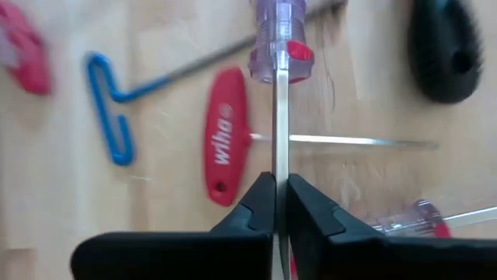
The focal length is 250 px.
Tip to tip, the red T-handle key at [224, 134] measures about 8.0 cm.
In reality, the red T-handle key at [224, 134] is 2.7 cm wide.
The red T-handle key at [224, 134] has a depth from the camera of 14.0 cm.
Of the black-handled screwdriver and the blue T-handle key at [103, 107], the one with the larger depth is the blue T-handle key.
